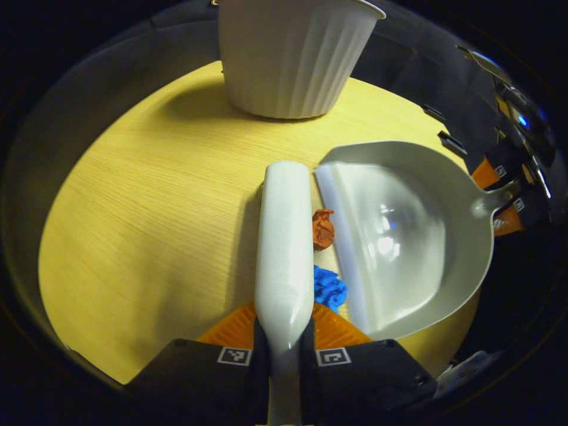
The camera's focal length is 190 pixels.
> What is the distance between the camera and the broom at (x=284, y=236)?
12.1cm
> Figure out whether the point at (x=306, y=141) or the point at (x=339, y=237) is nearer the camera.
the point at (x=339, y=237)
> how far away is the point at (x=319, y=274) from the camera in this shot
14.0cm
